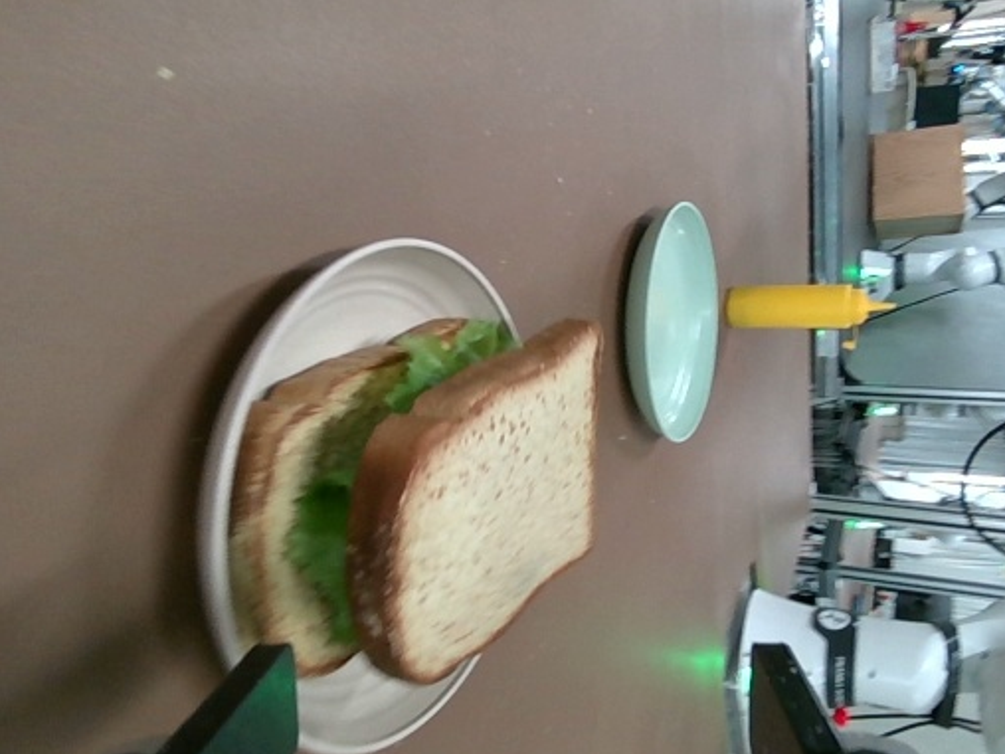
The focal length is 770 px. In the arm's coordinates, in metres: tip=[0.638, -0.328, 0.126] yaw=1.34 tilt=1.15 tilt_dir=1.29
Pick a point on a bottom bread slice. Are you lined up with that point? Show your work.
Bottom bread slice: at (473, 497)
Where the gripper would land if it went straight down: (111, 566)
Offset right in the picture ~ 0.089 m
Offset up in the picture ~ 0.002 m
Picture right, in the arm's axes = (cos(yaw), sin(yaw)) = (cos(1.34), sin(1.34)) = (0.229, 0.973)
Picture up, in the arm's axes = (-sin(yaw), cos(yaw)) = (-0.973, 0.229)
Move = offset right * picture right + offset up * picture up = 0.089 * (0.229, 0.973) + 0.002 * (-0.973, 0.229) = (0.018, 0.087) m
Target = tip + move = (0.638, -0.328) + (0.018, 0.087) = (0.656, -0.241) m
Length of the move = sqrt(0.018**2 + 0.087**2) = 0.089 m
Lined up (within 0.02 m)? 0.089 >= 0.02, so no
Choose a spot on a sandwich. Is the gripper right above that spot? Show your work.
Sandwich: at (416, 477)
Where the gripper would land if it went straight down: (111, 566)
Offset right in the picture ~ 0.053 m
Offset up in the picture ~ 0.020 m
Picture right, in the arm's axes = (cos(yaw), sin(yaw)) = (cos(1.34), sin(1.34)) = (0.229, 0.973)
Picture up, in the arm's axes = (-sin(yaw), cos(yaw)) = (-0.973, 0.229)
Move = offset right * picture right + offset up * picture up = 0.053 * (0.229, 0.973) + 0.020 * (-0.973, 0.229) = (-0.007, 0.056) m
Target = tip + move = (0.638, -0.328) + (-0.007, 0.056) = (0.631, -0.272) m
Length of the move = sqrt((-0.007)**2 + 0.056**2) = 0.056 m
Lined up (within 0.02 m)? 0.056 >= 0.02, so no
